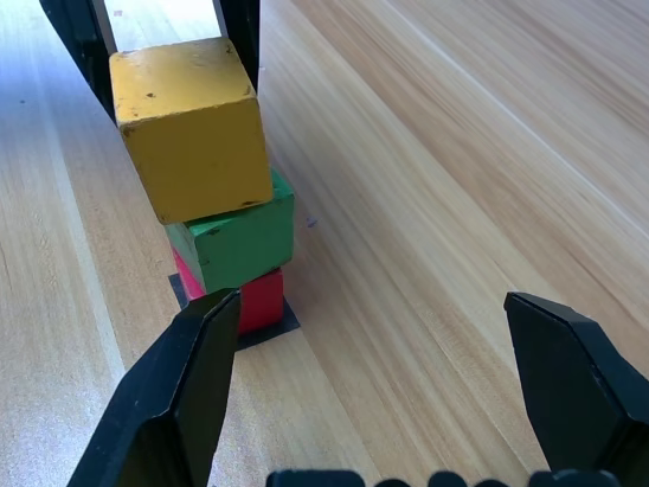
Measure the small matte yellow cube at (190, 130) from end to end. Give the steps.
Physical size ≈ 5.6 cm
Endpoints: (175, 44), (206, 216)
Size in pixels = sqrt((206 - 175)^2 + (216 - 44)^2) = 175 px
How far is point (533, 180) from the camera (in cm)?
31.0
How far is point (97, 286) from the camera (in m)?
0.233
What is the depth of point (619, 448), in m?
0.082
